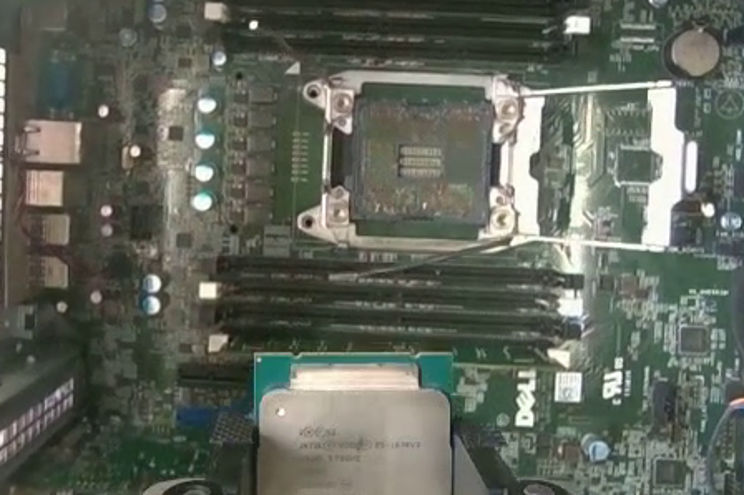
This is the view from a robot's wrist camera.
the CPU socket width (real) = 8.5cm
the CPU socket at (424, 158) distance from the coin cell battery at (690, 49) = 12.1cm
the coin cell battery observed depth = 27.6cm
the CPU socket distance to camera = 28.3cm
